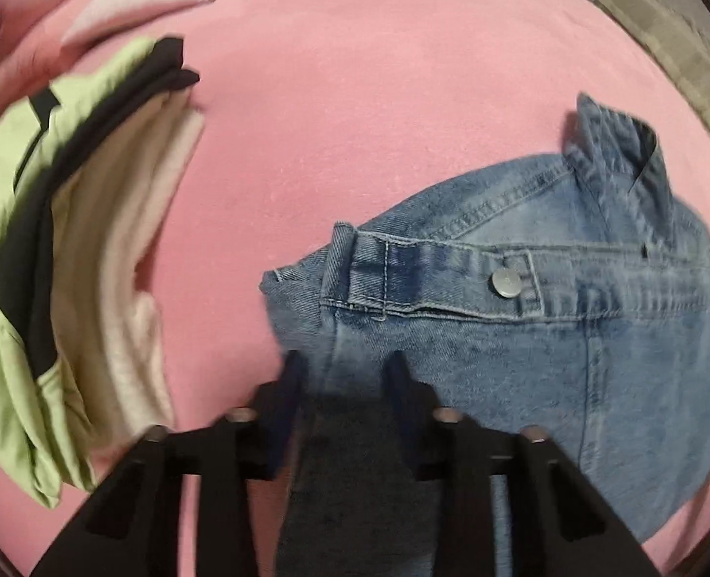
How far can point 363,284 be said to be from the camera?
0.406ft

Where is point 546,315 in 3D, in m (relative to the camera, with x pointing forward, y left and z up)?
(0.117, -0.087, -0.013)

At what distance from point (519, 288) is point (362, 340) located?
7.3 cm

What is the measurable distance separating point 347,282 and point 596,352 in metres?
0.13

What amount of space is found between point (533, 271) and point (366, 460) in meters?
0.11

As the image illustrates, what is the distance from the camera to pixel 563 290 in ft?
0.39

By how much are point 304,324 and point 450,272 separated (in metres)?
0.07

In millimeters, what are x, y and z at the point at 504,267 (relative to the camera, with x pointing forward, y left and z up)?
(122, -67, 9)

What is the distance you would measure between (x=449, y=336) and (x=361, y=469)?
6.6 cm

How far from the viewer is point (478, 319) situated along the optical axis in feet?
0.39

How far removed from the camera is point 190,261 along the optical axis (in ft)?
0.46

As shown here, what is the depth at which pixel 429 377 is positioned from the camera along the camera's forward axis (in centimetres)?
11.7

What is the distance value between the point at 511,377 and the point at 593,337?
0.05m

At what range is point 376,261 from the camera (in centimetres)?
12.7

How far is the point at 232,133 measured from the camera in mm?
162

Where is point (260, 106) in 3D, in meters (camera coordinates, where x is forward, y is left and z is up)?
(0.168, 0.064, 0.122)

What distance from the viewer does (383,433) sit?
0.11 m

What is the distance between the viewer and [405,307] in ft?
0.40
